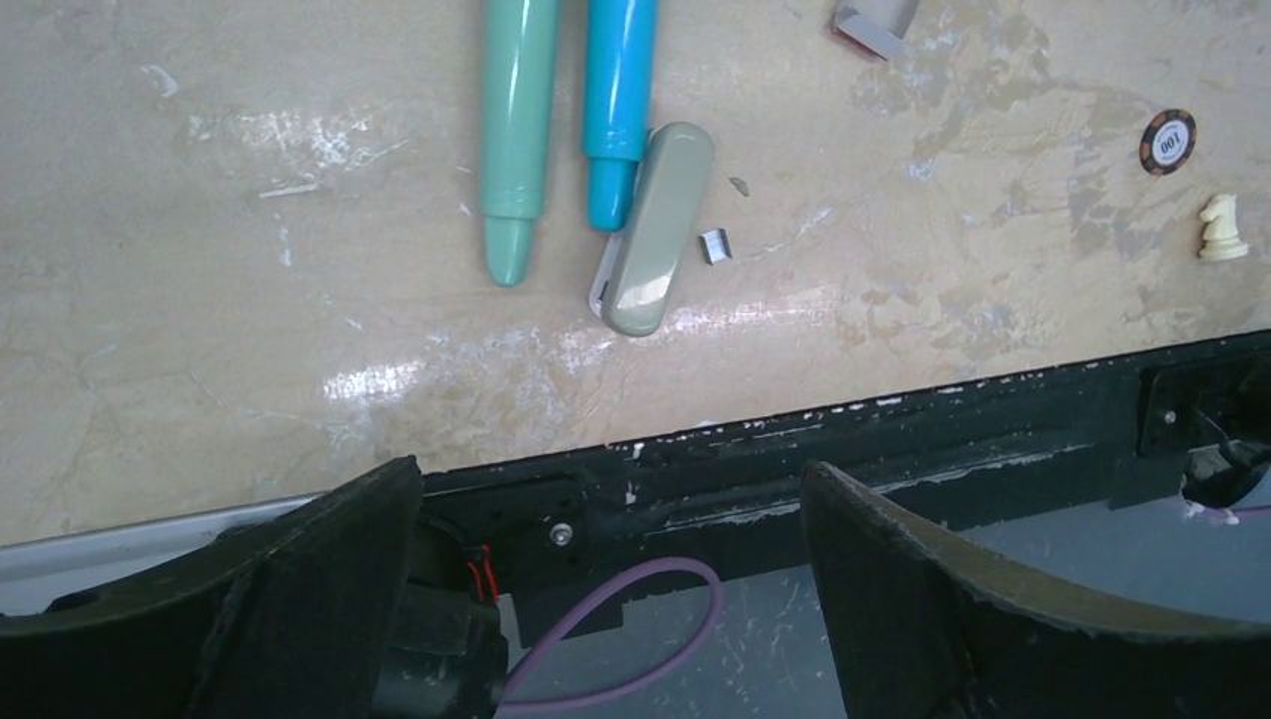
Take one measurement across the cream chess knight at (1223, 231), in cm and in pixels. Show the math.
True size ≈ 4.3 cm
Edge pixels: (1223, 193), (1223, 259)
Apparent size = 259 - 193 = 66 px
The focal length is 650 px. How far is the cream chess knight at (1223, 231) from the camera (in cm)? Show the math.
Depth = focal length · true size / apparent size = 650 · 4.3 / 66 = 42.3 cm
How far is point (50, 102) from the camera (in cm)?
27.5
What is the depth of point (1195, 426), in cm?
46.1
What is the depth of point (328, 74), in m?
0.294
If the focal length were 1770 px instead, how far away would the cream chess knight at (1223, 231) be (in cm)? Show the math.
Depth = focal length · true size / apparent size = 1770 · 4.3 / 66 = 115.3 cm
